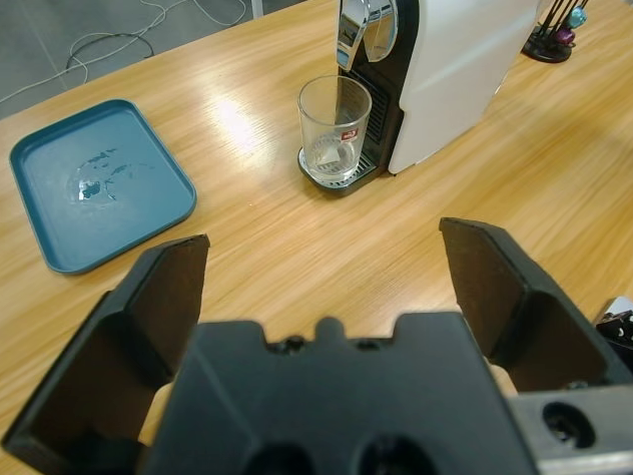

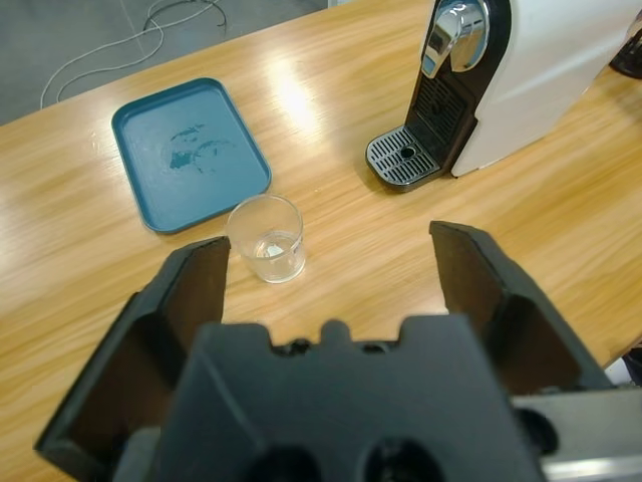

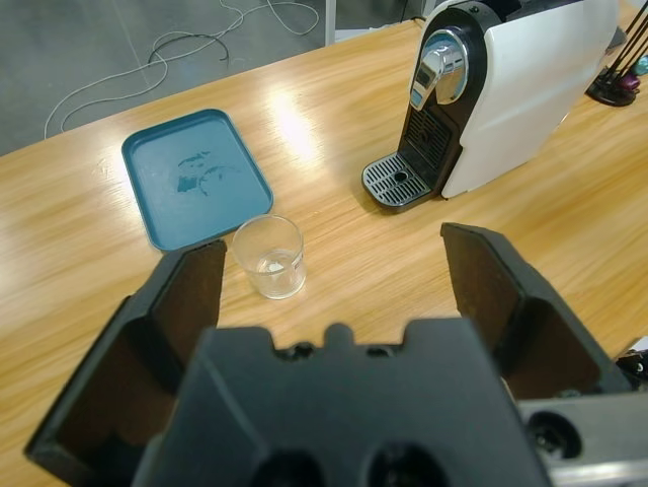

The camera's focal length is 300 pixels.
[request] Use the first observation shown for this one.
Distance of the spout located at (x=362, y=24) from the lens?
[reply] Approximately 245mm.
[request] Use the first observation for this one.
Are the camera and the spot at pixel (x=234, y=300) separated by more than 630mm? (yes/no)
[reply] No.
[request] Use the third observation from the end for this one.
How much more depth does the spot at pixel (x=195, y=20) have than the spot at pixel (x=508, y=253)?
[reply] Approximately 1844mm.
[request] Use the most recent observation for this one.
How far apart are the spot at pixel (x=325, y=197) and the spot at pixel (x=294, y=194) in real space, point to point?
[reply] Approximately 45mm.
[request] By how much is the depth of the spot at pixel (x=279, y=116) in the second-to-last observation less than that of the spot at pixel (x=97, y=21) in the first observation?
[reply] 1475mm.
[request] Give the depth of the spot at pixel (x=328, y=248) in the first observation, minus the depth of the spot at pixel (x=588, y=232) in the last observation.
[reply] -71mm.
